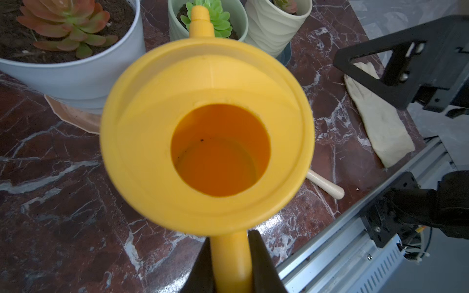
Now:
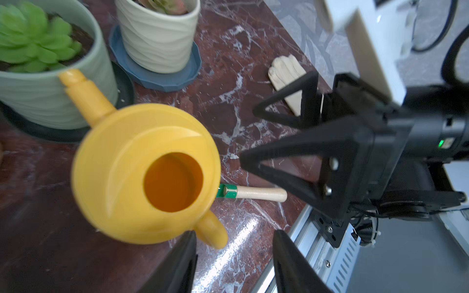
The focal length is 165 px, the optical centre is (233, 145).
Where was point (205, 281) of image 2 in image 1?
[268, 225]
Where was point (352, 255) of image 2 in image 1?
[394, 262]
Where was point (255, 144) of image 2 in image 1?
[322, 135]
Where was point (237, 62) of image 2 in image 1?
[317, 61]
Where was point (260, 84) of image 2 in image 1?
[335, 84]
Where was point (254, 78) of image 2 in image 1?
[330, 78]
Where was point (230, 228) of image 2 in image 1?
hidden
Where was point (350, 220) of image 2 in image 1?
[398, 232]
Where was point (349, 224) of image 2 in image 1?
[397, 234]
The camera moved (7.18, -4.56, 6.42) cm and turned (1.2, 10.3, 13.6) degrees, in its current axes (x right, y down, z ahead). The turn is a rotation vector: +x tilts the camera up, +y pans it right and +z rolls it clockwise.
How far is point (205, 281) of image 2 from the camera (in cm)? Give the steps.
Same point in image 1: (268, 225)
Lens distortion: small, but non-square pixels can throw off triangulation
Depth ≈ 20.5 cm
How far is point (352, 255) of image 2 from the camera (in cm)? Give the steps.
Same point in image 1: (394, 262)
Lens distortion: small, but non-square pixels can throw off triangulation
Depth ≈ 30.9 cm
